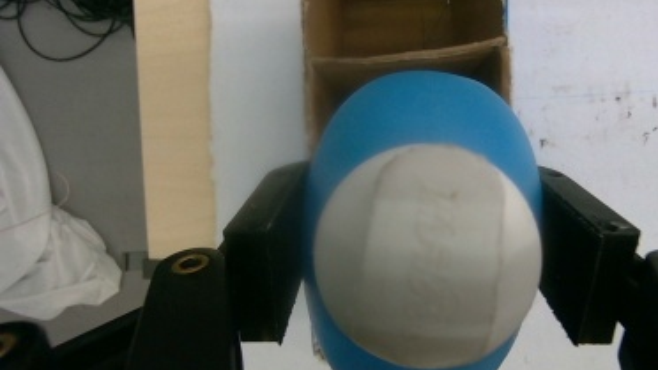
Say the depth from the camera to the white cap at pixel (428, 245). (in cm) Close to 6.7 centimetres.
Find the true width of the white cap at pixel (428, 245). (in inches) 1.7 inches or so.
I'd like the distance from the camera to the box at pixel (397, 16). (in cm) Close to 34.3 centimetres.
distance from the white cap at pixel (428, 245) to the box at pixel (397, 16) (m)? They're about 0.318 metres apart.
